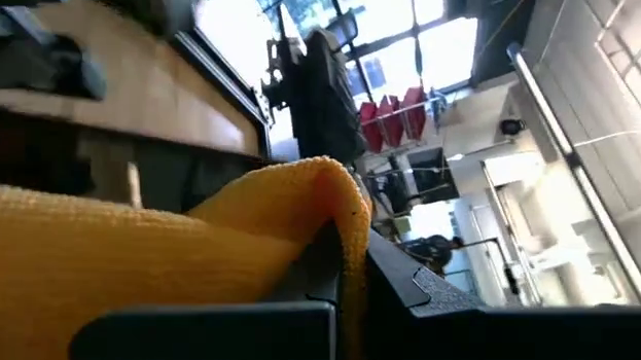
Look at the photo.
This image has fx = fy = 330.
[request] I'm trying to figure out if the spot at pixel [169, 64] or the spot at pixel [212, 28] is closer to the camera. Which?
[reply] The spot at pixel [169, 64]
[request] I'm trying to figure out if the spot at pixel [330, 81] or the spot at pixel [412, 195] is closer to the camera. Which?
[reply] The spot at pixel [330, 81]
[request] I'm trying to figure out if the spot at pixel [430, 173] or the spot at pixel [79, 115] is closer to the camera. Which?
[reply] The spot at pixel [79, 115]
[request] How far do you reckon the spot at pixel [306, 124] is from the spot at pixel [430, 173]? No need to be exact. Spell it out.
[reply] Two hundred fifteen centimetres
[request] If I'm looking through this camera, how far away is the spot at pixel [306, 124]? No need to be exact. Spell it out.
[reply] One hundred twenty centimetres
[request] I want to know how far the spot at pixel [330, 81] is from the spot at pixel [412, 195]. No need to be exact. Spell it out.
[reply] Two hundred seven centimetres
